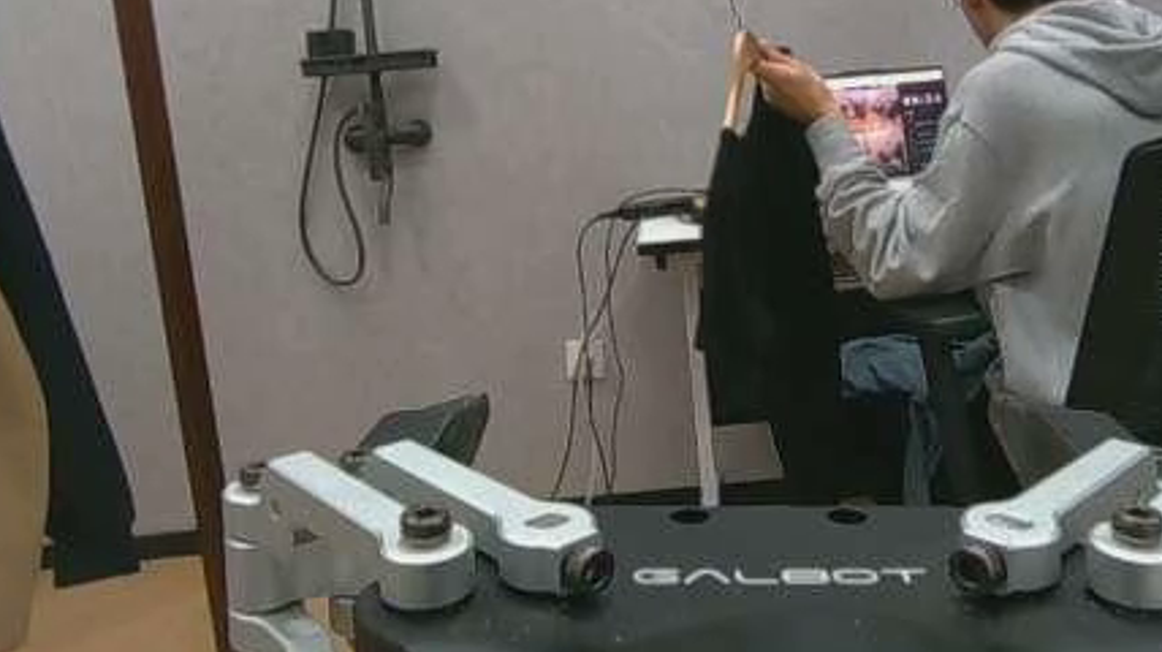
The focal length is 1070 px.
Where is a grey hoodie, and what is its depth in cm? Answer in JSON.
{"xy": [1087, 80], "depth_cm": 134.8}
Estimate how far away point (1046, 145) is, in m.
1.33
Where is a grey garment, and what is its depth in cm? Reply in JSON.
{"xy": [881, 365], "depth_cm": 168.3}
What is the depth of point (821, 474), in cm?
166.5
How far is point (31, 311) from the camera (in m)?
1.09
